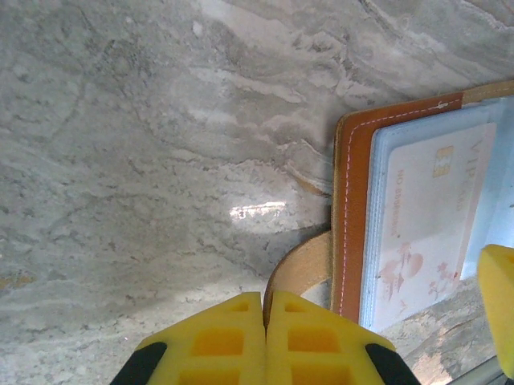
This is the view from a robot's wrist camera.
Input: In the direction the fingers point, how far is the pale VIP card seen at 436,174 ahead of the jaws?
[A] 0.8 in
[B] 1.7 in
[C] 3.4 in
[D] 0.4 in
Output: B
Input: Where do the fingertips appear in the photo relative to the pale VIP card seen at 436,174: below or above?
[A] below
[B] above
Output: A
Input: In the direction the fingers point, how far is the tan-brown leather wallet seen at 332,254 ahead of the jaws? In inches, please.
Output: 1.0 in
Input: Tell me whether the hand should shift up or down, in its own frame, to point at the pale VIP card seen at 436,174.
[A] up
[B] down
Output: A
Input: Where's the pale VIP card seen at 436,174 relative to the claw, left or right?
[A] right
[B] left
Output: A
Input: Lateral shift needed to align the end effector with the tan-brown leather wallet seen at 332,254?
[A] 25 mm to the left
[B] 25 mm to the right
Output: B
